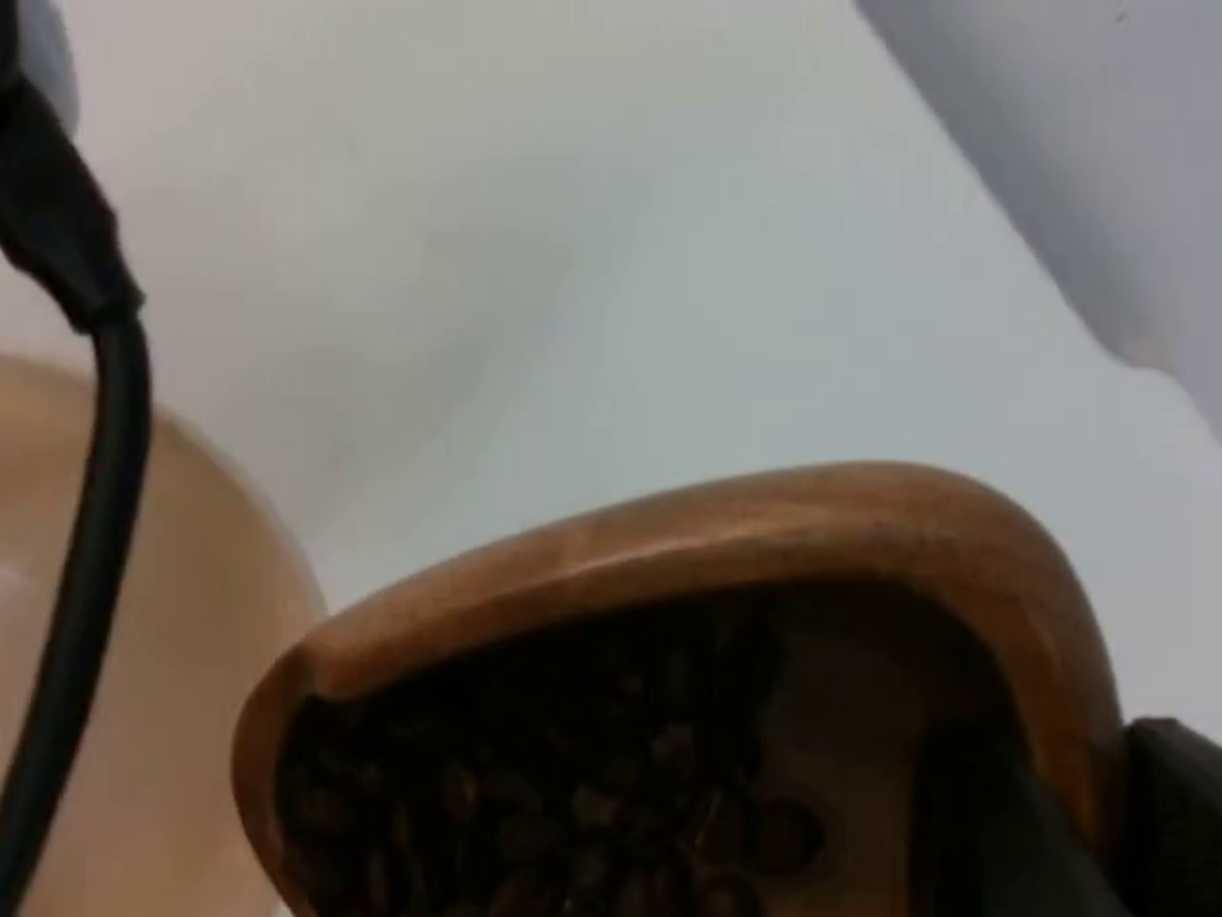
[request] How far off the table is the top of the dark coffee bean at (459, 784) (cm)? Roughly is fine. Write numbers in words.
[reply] twenty-four centimetres
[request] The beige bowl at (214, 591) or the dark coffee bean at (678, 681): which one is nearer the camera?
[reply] the dark coffee bean
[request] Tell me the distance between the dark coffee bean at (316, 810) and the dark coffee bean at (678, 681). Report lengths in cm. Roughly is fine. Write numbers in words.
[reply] five centimetres
